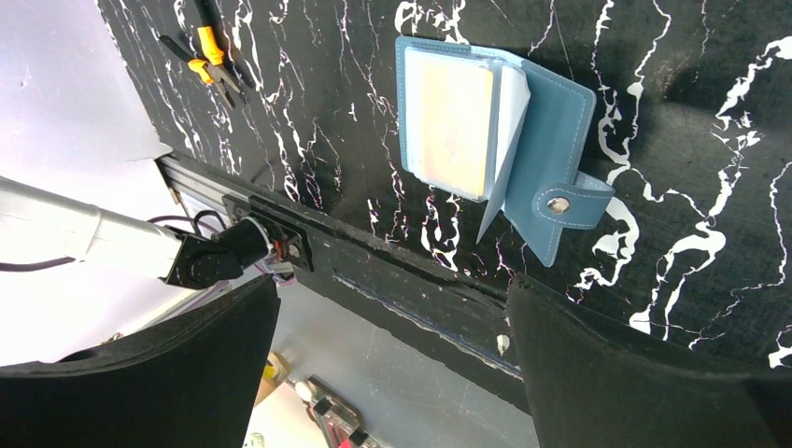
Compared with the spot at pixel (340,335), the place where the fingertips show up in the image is higher.
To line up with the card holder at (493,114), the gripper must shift right.
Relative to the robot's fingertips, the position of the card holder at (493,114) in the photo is higher.
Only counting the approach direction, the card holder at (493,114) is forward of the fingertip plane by 0.13 m.
